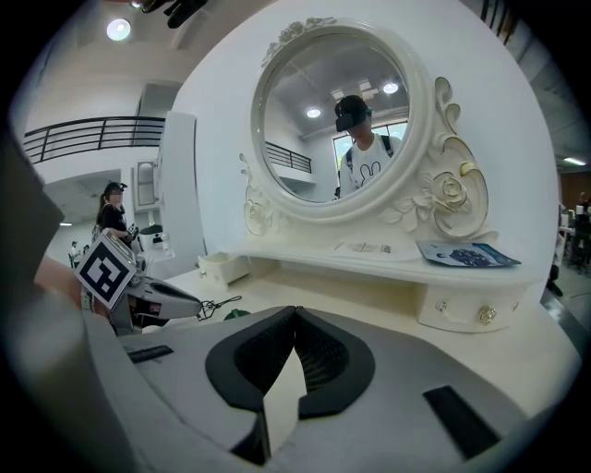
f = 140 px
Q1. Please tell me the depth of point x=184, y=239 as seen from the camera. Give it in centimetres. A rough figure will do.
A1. About 87 centimetres

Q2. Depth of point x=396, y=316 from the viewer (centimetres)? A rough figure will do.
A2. About 17 centimetres

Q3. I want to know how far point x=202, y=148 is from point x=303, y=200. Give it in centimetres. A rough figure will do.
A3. About 94 centimetres

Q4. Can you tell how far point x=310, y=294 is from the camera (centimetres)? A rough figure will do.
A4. About 28 centimetres

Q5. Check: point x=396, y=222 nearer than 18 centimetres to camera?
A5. No

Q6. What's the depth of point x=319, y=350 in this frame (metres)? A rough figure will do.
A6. About 0.07 metres

